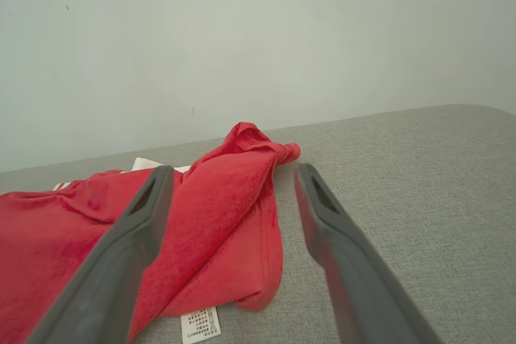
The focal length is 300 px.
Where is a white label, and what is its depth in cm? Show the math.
Position in the image: (198, 322)
Edges: (181, 331), (218, 320)
Size in the image = √((218 − 181)² + (331 − 320)²) = 39 px
True size ≈ 2.6 cm
Distance = focal length × true size ÷ size in the image = 300 × 2.6 ÷ 39 = 20.0 cm
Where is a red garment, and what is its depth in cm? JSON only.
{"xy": [39, 230], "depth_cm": 26.4}
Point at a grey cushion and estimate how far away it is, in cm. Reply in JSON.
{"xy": [495, 213], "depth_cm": 24.7}
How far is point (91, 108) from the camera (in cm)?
67.0
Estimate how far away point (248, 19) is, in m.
0.574
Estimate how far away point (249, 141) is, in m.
0.366
